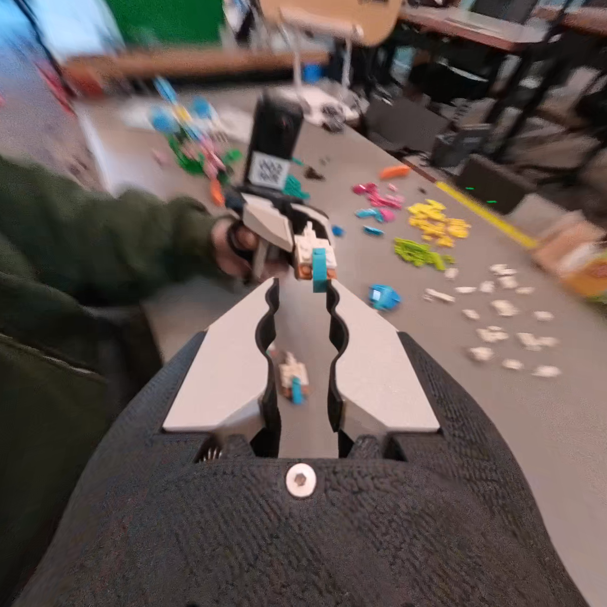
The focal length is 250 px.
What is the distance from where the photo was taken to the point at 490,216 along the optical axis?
483 millimetres

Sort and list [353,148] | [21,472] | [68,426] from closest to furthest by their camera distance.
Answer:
[21,472] < [68,426] < [353,148]

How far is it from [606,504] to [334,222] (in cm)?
43.9

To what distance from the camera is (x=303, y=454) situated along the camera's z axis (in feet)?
0.769

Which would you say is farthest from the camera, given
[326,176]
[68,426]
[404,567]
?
[326,176]

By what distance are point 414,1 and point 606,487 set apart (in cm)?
274.8

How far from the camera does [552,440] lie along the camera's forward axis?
0.255 metres

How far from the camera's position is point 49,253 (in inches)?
11.82

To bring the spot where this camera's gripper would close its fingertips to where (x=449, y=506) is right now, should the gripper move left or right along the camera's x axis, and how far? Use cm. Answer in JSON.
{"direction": "right", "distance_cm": 2.7}

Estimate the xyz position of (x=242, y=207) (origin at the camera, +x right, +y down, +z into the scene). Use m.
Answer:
(-0.047, -0.074, 0.197)

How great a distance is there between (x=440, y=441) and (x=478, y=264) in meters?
0.431

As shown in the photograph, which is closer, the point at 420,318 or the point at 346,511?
the point at 346,511

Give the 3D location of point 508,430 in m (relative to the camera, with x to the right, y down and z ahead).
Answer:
(0.207, 0.128, 0.257)

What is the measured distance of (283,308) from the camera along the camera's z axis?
0.327 meters

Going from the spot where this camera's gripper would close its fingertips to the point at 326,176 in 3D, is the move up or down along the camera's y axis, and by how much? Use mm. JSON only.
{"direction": "up", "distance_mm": 245}

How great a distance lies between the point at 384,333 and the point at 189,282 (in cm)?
30.9

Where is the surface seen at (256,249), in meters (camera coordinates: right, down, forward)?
(-0.040, -0.046, 0.214)

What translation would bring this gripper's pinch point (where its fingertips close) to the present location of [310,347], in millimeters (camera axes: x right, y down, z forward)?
(9, 66, 145)

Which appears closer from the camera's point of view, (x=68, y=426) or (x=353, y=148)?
(x=68, y=426)

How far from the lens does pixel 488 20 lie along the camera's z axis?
64.98 inches

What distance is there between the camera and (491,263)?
0.406 meters

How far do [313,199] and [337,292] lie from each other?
0.398 metres

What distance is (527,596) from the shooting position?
0.123ft

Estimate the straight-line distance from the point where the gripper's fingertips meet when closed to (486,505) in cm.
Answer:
12.2

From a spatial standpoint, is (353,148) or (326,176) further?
(353,148)

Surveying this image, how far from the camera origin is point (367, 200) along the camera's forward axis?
48.4 cm

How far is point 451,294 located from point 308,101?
69.8cm
